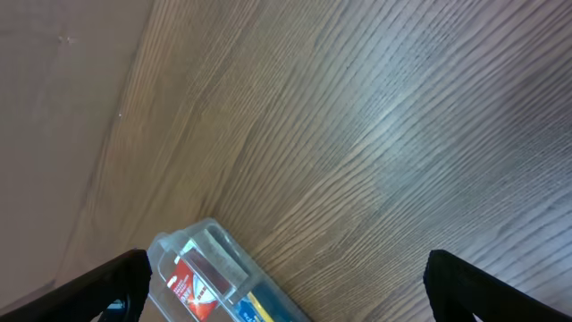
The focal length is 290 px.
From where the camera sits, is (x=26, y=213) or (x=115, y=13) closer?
(x=115, y=13)

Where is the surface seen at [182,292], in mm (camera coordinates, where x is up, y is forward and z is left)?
(-210, 455, 159)

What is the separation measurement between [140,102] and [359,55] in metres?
0.388

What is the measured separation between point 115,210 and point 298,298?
44.6cm

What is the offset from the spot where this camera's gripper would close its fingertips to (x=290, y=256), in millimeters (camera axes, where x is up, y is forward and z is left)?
(-108, 334, -10)

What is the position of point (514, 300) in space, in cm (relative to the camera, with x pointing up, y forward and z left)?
(-3.0, 6.1, -4.9)

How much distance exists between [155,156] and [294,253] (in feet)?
0.994

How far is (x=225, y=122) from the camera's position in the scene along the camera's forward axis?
16.94 inches

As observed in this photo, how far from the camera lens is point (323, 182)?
0.376 meters

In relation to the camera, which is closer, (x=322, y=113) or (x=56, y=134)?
(x=322, y=113)

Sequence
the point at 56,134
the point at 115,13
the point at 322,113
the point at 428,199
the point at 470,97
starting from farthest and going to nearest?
the point at 56,134
the point at 115,13
the point at 322,113
the point at 428,199
the point at 470,97

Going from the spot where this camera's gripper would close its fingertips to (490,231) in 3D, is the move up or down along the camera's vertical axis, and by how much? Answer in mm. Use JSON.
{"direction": "down", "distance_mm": 39}

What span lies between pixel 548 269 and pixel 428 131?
0.174 m

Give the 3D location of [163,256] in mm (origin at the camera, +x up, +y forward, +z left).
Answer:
(-154, 463, 193)

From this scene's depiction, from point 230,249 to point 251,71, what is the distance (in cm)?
28.2

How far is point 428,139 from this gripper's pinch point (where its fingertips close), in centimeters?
26.7

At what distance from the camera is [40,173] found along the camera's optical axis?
553 mm

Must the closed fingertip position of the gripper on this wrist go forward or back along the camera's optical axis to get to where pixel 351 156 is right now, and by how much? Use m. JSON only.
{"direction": "forward", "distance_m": 0.255}

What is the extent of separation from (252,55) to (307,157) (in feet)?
0.503

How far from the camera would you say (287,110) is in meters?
0.377

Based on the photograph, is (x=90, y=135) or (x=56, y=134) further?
(x=90, y=135)

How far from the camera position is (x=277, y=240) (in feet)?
1.423

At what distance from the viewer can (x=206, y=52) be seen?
418 mm

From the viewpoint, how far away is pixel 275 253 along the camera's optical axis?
1.448 feet

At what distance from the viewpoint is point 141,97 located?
0.508 meters

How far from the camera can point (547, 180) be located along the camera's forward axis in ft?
0.872

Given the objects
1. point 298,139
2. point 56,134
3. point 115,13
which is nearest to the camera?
point 298,139
